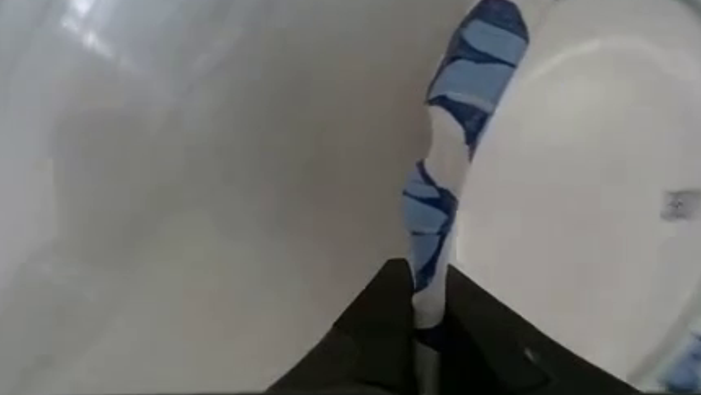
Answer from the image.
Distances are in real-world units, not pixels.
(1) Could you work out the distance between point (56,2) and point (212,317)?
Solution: 93 millimeters
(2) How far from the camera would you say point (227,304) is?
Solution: 160 millimeters
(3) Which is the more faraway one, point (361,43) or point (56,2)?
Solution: point (361,43)
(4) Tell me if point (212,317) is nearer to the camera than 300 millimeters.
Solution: yes
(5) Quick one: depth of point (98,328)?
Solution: 155 millimeters
